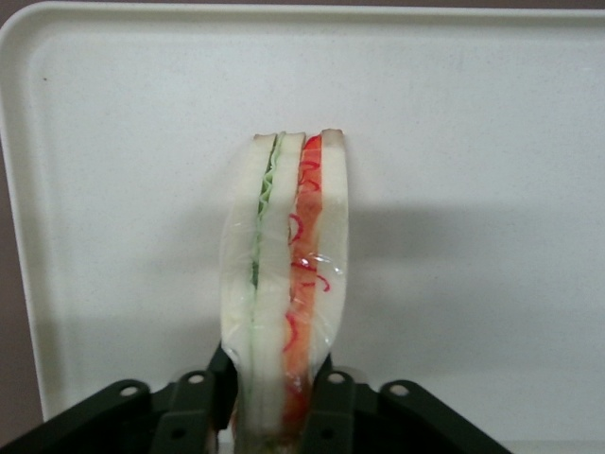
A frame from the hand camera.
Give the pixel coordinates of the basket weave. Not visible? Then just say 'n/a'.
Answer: n/a
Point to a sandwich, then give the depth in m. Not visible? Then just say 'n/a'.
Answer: (285, 285), 0.13 m
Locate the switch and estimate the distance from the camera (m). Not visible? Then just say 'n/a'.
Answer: n/a
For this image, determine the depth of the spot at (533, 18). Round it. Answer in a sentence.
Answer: The photo places the spot at (533, 18) at a depth of 0.19 m.
